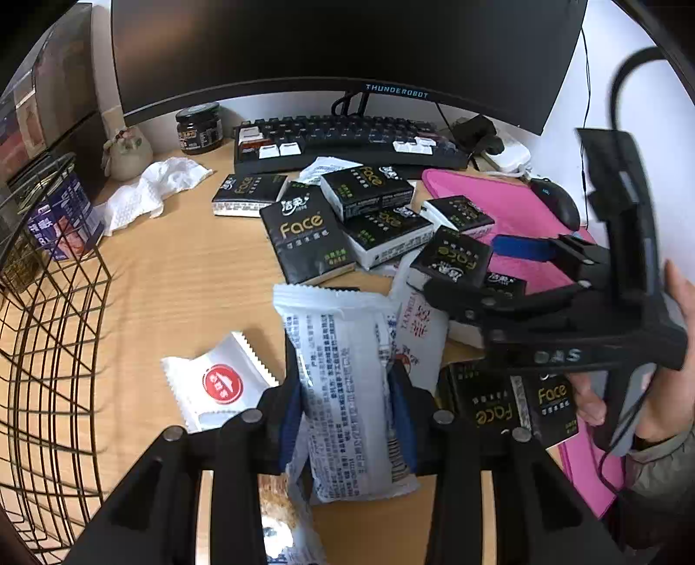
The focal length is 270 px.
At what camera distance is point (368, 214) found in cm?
20.1

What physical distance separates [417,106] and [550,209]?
0.266 meters

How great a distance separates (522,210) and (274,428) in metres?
0.364

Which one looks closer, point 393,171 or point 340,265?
point 340,265

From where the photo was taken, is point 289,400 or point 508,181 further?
point 508,181

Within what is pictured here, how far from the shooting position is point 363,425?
0.100 m

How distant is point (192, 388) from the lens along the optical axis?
0.392 feet

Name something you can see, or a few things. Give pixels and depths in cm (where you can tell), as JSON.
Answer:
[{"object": "crumpled tissue", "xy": [152, 187], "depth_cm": 19.7}, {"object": "white snack packet", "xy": [343, 383], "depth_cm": 10.1}, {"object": "blue tin", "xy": [61, 217]}, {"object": "red logo", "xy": [217, 383], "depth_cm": 12.1}, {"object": "jar", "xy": [198, 128], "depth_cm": 25.3}, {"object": "keyboard", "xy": [348, 139], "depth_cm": 27.3}]

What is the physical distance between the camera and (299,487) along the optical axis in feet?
0.330

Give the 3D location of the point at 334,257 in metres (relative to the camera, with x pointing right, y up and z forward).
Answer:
(-0.007, 0.022, 0.167)

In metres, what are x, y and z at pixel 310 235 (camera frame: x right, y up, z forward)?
(-0.022, 0.037, 0.167)

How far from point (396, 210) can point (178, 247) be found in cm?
18.1

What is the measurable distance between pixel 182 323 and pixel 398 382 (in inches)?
5.44

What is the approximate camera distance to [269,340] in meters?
0.153

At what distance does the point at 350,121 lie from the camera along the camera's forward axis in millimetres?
300

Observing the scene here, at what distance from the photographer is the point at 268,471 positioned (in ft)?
0.208

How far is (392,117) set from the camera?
0.325m

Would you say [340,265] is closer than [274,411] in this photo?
No
